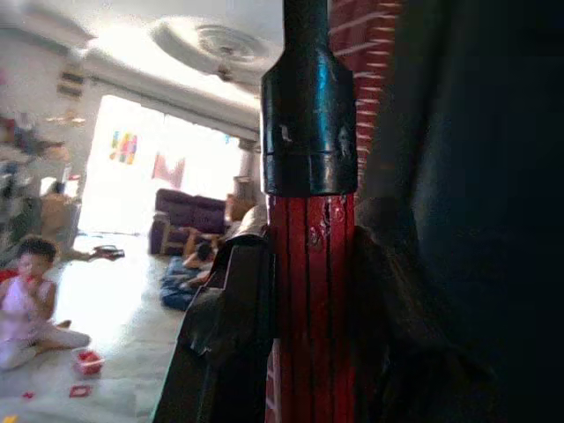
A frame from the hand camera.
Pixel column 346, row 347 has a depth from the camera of 8.5 cm.
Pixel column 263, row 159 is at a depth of 8.4 cm.
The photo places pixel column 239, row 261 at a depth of 7.6 cm.
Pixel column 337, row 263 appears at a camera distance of 8.2 cm.
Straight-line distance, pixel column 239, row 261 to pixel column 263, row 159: 2.5 cm.
